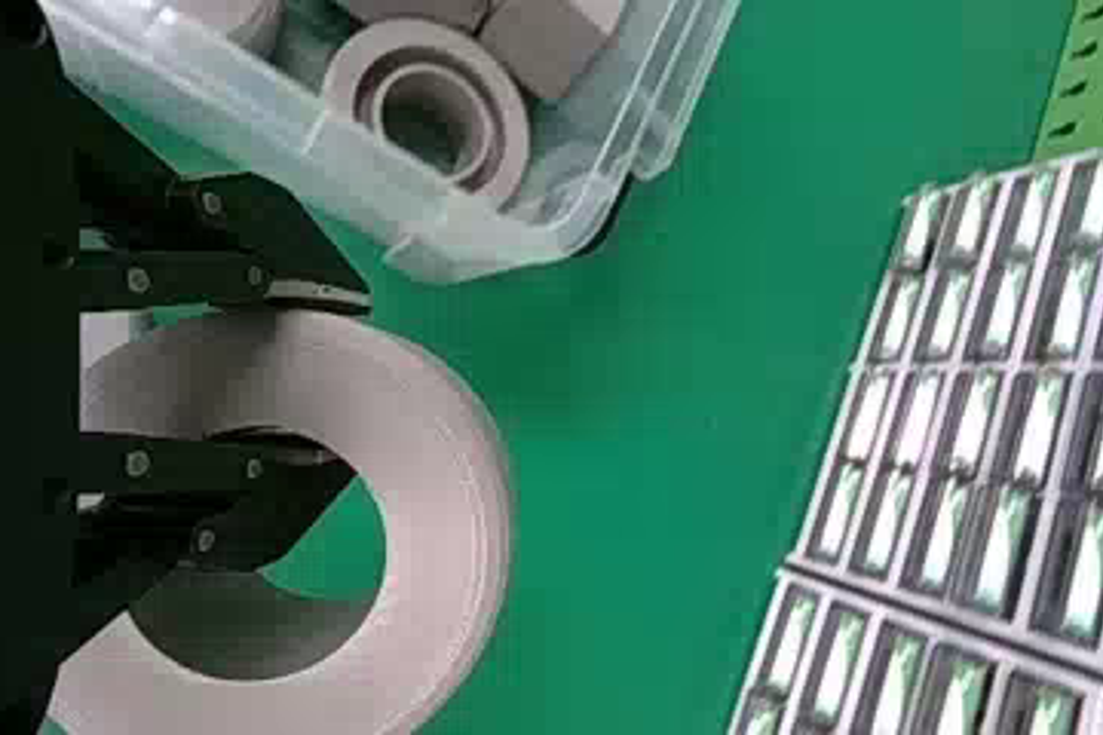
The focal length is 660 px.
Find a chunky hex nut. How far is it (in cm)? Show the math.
Position in the image: (543, 35)
Edges: (488, 50), (598, 50)
Size in the image = 598 − 488 = 110 px
Actual size ≈ 5.6 cm
Distance from the camera = focal length × actual size ÷ size in the image = 660 × 5.6 ÷ 110 = 33.6 cm
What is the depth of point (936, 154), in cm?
59.7
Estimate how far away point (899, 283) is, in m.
0.532
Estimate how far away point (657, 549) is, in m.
0.448
